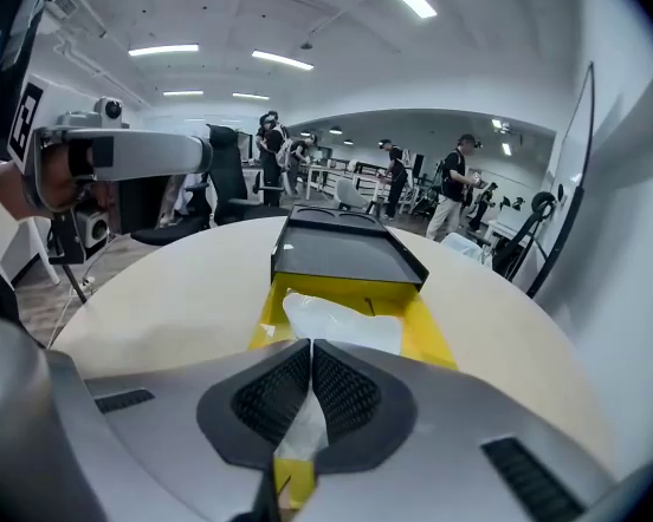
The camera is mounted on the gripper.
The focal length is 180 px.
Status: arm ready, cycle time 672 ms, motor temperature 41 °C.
Input: If you measured from the camera, would the point at column 432, row 327 or the surface at column 204, row 128 be closer?
Output: point at column 432, row 327
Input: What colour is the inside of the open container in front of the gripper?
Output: Bright yellow
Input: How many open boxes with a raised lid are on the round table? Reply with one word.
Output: One
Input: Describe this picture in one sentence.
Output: A gripper reaches over a round table toward an open box with a white plastic-looking item in it, while people stand in a bright workspace behind.
Input: How far away does the surface at column 226, row 298 sit from the point where this was shot? I need it in millimeters.
Output: 243
Input: What's the depth to the surface at column 413, row 262? I need it in millimeters.
Output: 276
Input: Estimate how far the surface at column 438, row 108 lies from the point at column 432, row 327 in the physical scene. I need it in millimeters.
Output: 3421
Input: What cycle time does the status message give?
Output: 672 ms
